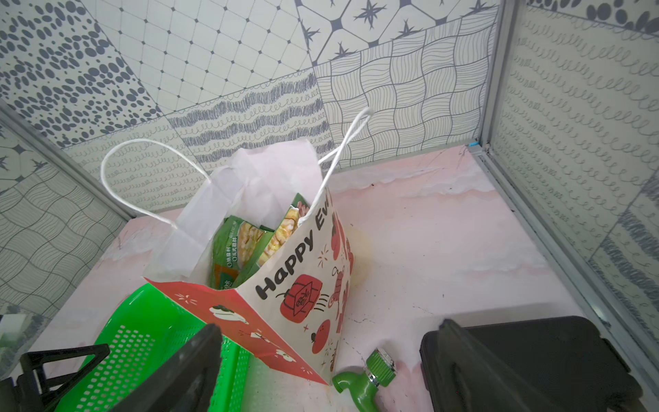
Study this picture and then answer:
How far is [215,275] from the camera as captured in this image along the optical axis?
11.23 inches

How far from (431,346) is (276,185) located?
295 mm

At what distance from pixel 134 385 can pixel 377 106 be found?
0.71 metres

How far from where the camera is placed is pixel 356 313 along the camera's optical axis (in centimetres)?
39.5

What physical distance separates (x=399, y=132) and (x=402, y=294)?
0.40 metres

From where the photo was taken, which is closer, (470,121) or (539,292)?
(539,292)

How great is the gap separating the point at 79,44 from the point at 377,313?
0.81 meters

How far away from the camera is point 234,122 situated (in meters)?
0.61

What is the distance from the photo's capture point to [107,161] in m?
0.71

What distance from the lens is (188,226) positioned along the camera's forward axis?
0.883ft

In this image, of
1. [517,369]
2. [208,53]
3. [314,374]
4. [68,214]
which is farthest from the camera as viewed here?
[68,214]

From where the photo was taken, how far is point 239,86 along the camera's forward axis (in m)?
0.55

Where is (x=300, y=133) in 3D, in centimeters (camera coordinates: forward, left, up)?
(63.0, 7.0, 17.2)

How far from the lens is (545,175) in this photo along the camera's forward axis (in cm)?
44.8

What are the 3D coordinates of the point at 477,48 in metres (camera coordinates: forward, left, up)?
(0.496, -0.327, 0.308)

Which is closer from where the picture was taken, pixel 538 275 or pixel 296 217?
pixel 296 217

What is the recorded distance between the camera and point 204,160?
2.287ft

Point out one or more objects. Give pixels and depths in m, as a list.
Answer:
- bag [296, 272]: 0.233 m
- black case [534, 342]: 0.258 m
- green tap [364, 378]: 0.308 m
